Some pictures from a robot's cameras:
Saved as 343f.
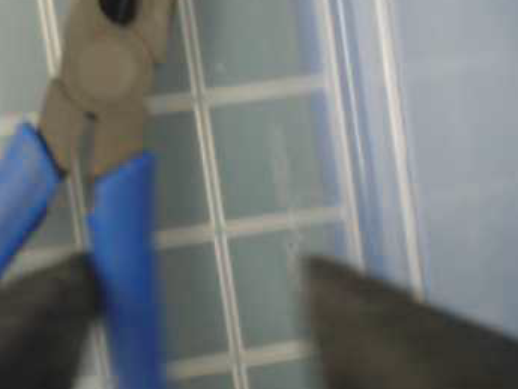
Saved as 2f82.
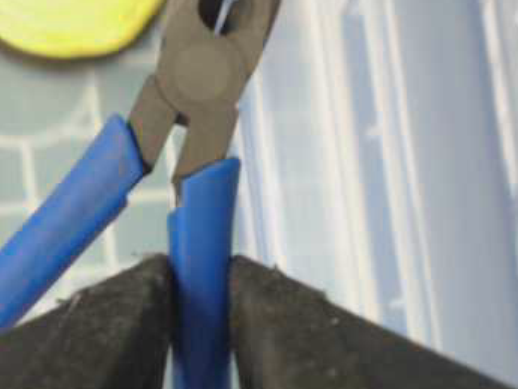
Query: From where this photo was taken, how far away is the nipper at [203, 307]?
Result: 0.140 metres
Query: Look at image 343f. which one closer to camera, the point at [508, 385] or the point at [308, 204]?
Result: the point at [508, 385]
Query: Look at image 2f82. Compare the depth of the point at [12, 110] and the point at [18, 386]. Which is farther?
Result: the point at [12, 110]
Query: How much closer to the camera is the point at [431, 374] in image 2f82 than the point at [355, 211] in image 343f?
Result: 0.087 metres
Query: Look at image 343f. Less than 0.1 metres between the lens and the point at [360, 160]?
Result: no
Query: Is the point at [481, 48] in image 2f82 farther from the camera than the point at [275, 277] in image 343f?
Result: yes
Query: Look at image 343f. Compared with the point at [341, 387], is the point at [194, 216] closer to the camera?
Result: no
